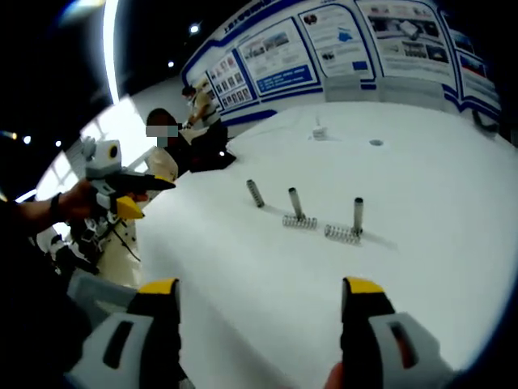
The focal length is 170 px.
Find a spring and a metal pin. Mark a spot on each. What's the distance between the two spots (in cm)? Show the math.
Spring: at (290, 220), depth: about 26.8 cm
Metal pin: at (251, 184), depth: about 29.4 cm
Gap across the image: about 8.8 cm
Depth gap = 29.4 - 26.8 = 2.6 cm
Distance = sqrt(gap across the image^2 + depth gap^2) = sqrt(8.8^2 + 2.6^2) = 9.2 cm
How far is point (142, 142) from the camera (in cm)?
317.4
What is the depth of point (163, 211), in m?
0.487
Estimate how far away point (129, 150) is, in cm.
299.5
